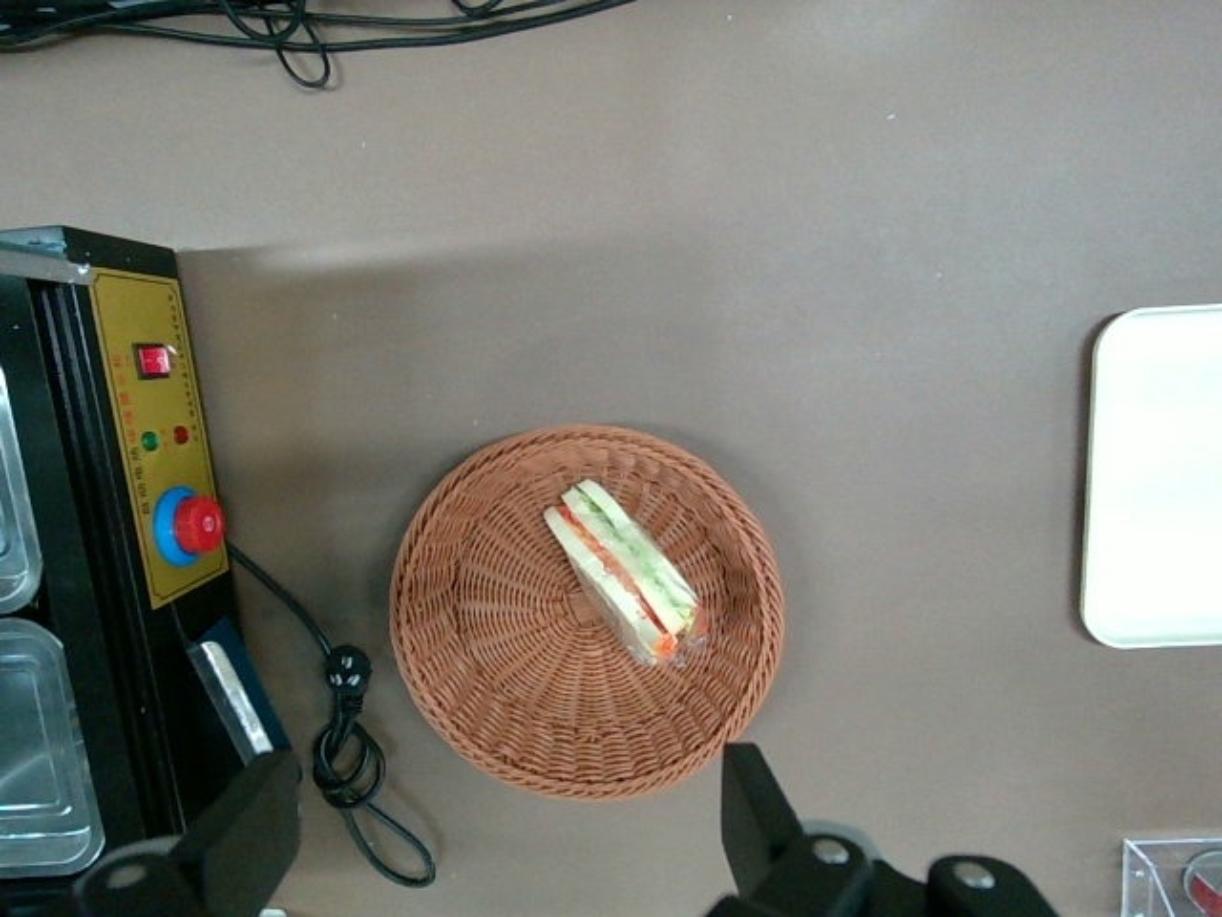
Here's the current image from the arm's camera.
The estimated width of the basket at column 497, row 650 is 293 mm.
